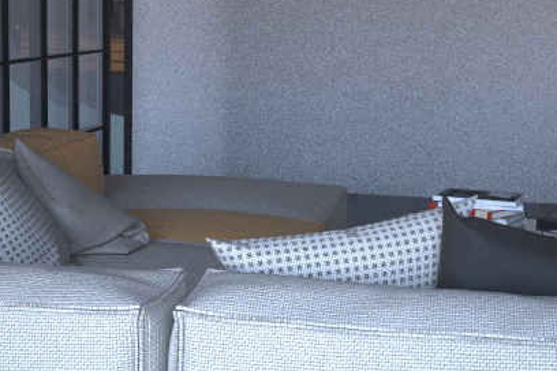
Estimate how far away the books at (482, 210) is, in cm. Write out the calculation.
Edge pixels: (429, 207), (524, 212)
True size: about 30.3 cm
Apparent size = sqrt((524 - 429)^2 + (212 - 207)^2) = 95 px
Focal length: about 1210 px
Depth = focal length * true size / apparent size = 1210 * 30.3 / 95 = 385.9 cm
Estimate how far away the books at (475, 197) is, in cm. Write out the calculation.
Edge pixels: (430, 198), (524, 194)
True size: about 29.9 cm
Apparent size = sqrt((524 - 430)^2 + (198 - 194)^2) = 94 px
Depth = focal length * true size / apparent size = 1210 * 29.9 / 94 = 384.9 cm
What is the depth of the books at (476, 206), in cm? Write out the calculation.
Edge pixels: (429, 205), (523, 207)
True size: about 29.9 cm
Apparent size = sqrt((523 - 429)^2 + (207 - 205)^2) = 94 px
Depth = focal length * true size / apparent size = 1210 * 29.9 / 94 = 384.9 cm
